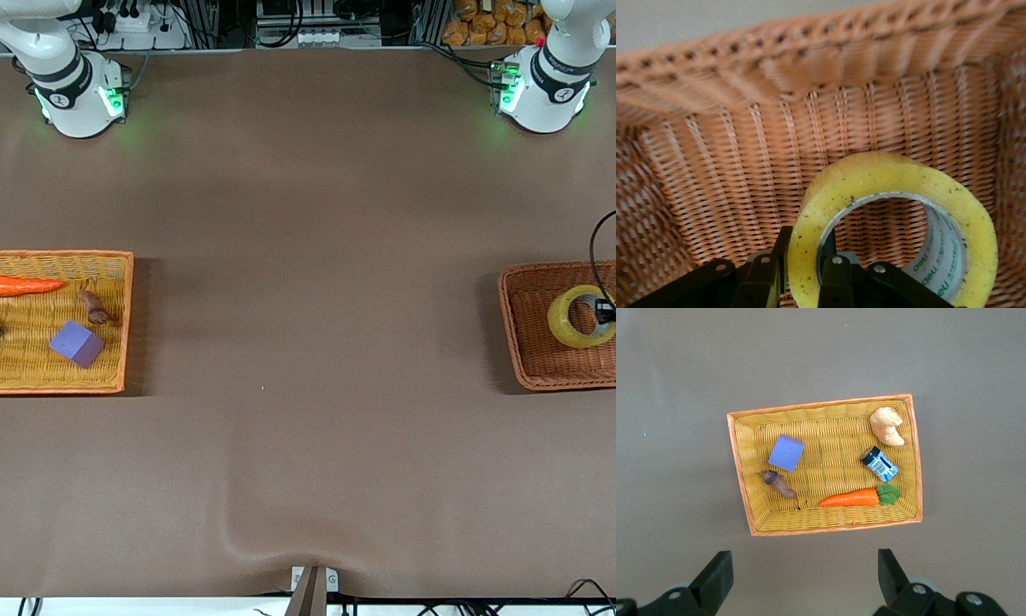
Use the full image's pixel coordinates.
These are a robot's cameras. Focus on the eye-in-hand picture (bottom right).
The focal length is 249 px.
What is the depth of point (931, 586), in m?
0.64
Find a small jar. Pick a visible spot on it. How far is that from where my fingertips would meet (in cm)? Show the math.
Where the fingertips would meet: pixel (806, 553), depth ~ 16.4 cm
Small jar: pixel (880, 464), depth ~ 54.7 cm
Forward = object depth - fingertip depth = 54.7 - 16.4 = 38.3 cm
Right of the fingertips ~ 13.8 cm
Down from the fingertips ~ -5.7 cm
Total distance = sqrt(forward**2 + right**2 + down**2) = sqrt(38.3**2 + 13.8**2 + (-5.7)**2) = 41.1 cm
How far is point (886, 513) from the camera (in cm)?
56.8
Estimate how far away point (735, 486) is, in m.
0.61
